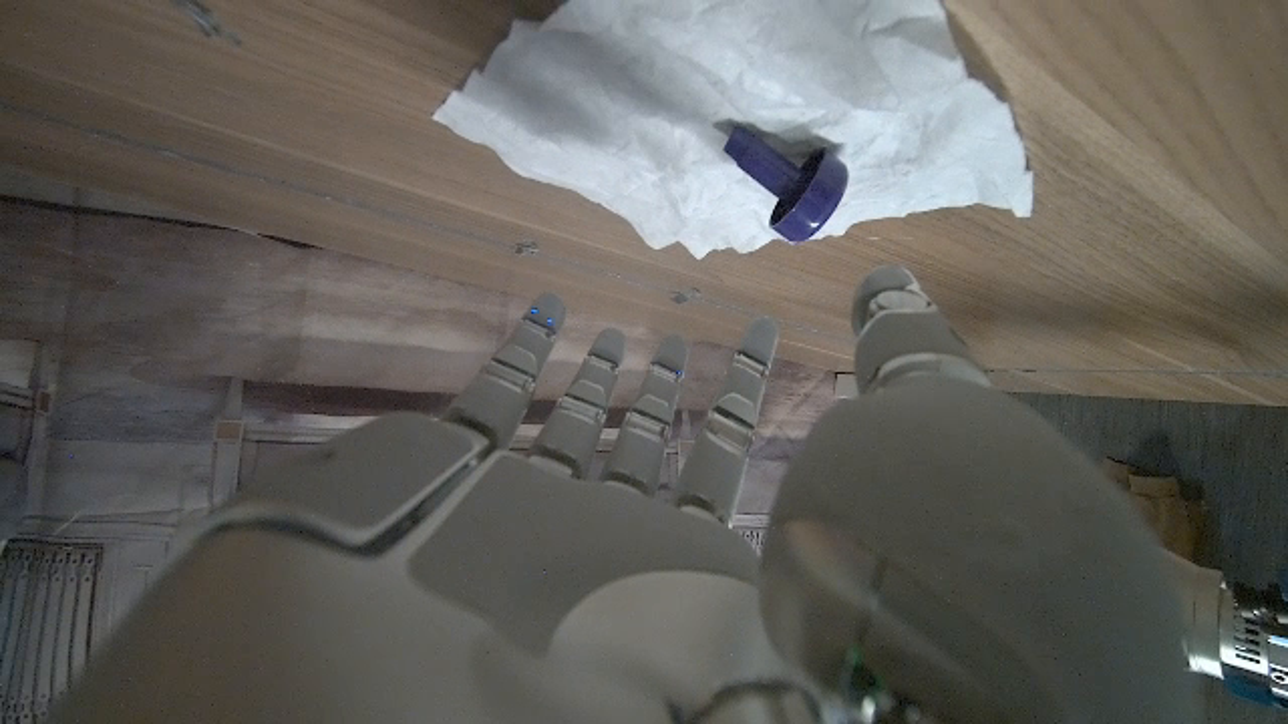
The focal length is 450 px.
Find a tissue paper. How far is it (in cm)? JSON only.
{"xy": [610, 93], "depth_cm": 17.1}
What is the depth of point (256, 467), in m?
0.554
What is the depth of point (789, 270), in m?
0.350
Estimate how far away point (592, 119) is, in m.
0.189
